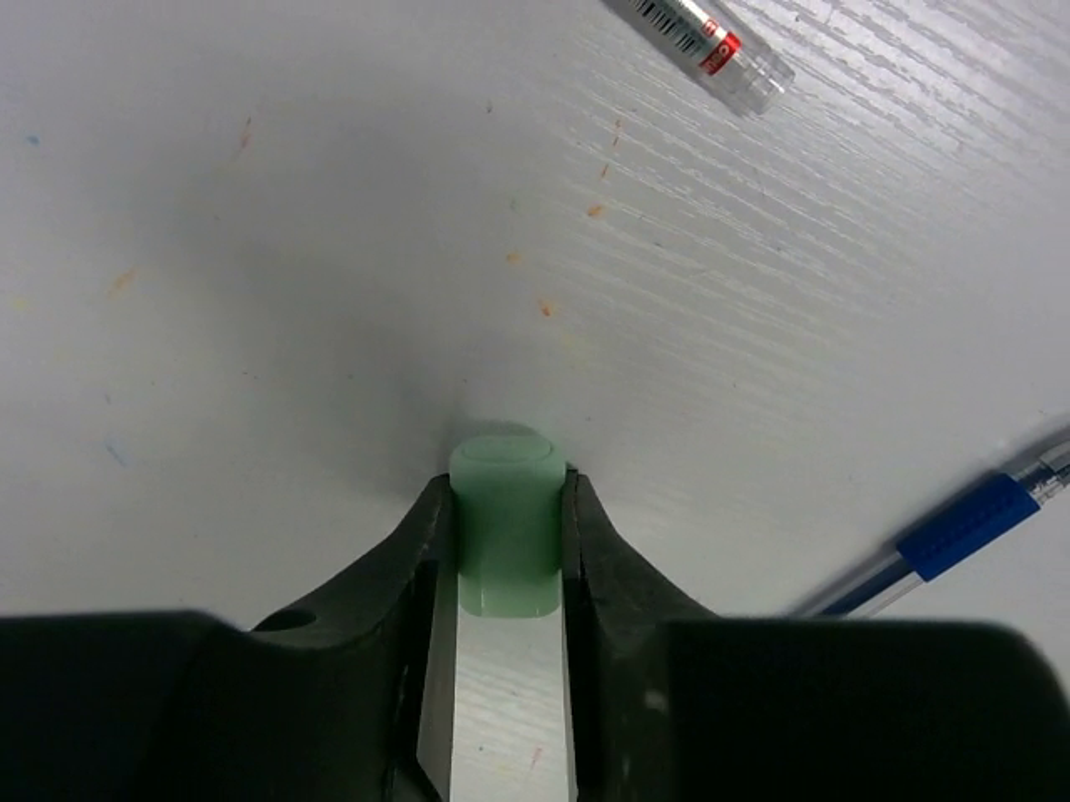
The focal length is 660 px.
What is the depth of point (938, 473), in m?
0.150
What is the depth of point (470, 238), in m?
0.126
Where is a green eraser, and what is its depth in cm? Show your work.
Position in the image: (507, 477)
Opposite edges: (508, 435), (508, 617)
Apparent size = 617 − 435 = 182 px
Physical size ≈ 3.8 cm
Depth = focal length × physical size ÷ apparent size = 660 × 3.8 ÷ 182 = 13.8 cm
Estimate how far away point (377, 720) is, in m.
0.060
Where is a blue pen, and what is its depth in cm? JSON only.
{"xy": [1005, 500], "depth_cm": 14.5}
